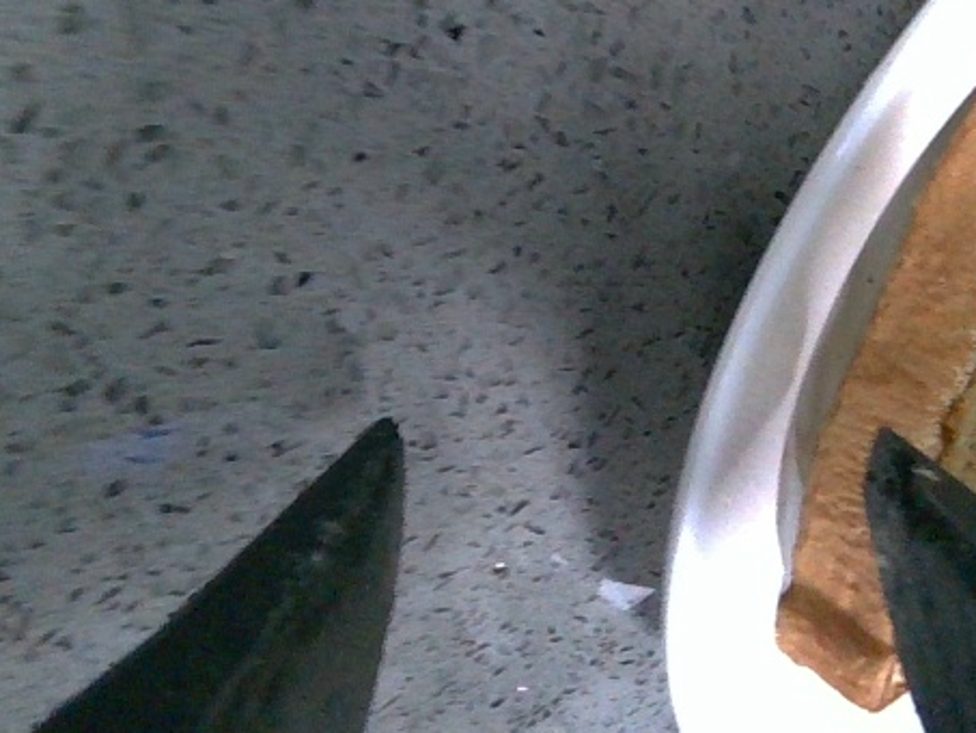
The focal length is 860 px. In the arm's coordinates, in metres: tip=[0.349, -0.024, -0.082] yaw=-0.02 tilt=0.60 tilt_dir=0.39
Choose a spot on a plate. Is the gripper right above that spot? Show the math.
Plate: at (768, 727)
Where the gripper would land: (529, 412)
Gap right in the picture ≈ 0.032 m
Gap up in the picture ≈ -0.052 m
Picture right, in the arm's axes = (cos(yaw), sin(yaw)) = (cos(-0.02), sin(-0.02)) = (1.000, -0.020)
Picture up, in the arm's axes = (-sin(yaw), cos(yaw)) = (0.020, 1.000)
Move = gap right · picture right + gap up · picture up = 0.032 · (1.000, -0.020) + (-0.052) · (0.020, 1.000) = (0.031, -0.053) m
New position = tip + move = (0.349, -0.024) + (0.031, -0.053) = (0.380, -0.077) m
Length of the move = √(0.031² + (-0.053)²) = 0.061 m
Lined up (within 0.02 m)? 0.061 ≥ 0.02, so no
